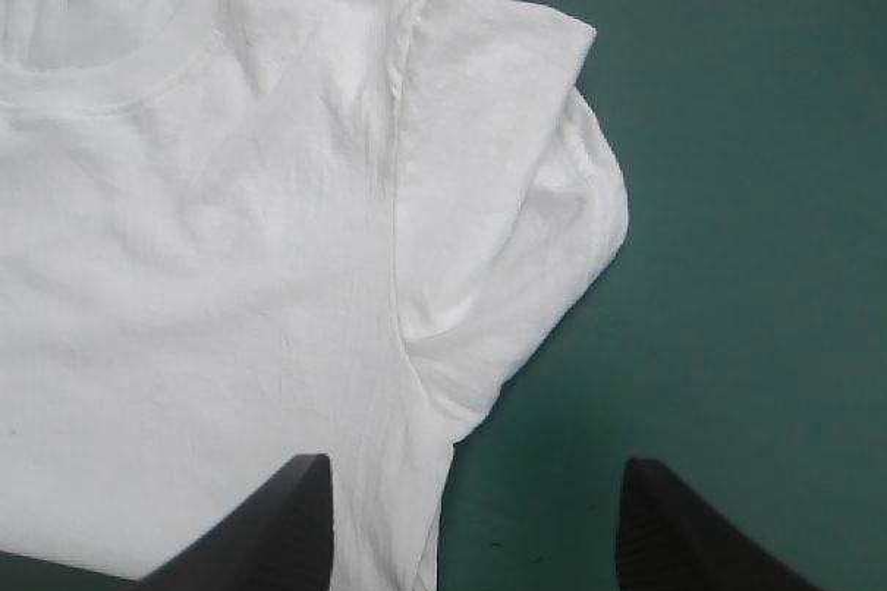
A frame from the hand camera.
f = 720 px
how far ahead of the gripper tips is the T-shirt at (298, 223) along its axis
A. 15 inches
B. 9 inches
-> B. 9 inches
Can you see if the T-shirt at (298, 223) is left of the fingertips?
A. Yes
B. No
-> A. Yes
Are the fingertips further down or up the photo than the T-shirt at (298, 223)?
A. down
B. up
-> A. down
